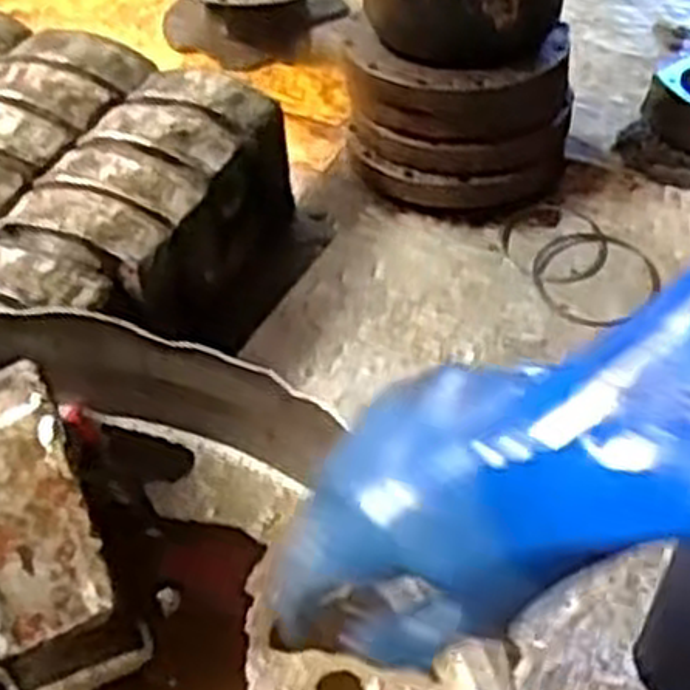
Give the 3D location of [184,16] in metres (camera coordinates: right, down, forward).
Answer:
(-0.217, -0.455, 1.623)

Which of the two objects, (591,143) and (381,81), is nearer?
(381,81)

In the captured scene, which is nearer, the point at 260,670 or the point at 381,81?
the point at 260,670

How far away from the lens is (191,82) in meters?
1.249

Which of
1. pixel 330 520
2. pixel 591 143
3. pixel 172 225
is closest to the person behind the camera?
pixel 330 520

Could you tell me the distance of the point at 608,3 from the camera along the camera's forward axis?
165.8 centimetres

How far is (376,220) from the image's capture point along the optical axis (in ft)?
4.189

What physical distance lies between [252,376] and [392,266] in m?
0.598

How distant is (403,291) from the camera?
121.9 centimetres

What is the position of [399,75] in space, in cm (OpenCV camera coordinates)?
(6.0, -29.1, 123.6)

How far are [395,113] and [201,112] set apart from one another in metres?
0.204

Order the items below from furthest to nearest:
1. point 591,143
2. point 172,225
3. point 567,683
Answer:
1. point 591,143
2. point 172,225
3. point 567,683

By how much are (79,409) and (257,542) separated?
0.144 metres

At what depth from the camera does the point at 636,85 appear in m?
1.515

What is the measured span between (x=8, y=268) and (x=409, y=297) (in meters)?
0.388

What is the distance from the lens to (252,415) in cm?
67.2

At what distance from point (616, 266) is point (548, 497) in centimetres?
90.5

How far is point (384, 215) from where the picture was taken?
128.6cm

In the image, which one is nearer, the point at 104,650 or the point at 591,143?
the point at 104,650

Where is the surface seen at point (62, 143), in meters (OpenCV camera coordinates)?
(-0.283, -0.208, 1.224)

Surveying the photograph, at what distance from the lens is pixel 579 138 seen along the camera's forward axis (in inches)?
56.65

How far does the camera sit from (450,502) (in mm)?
402

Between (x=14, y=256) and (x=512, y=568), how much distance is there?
2.575ft
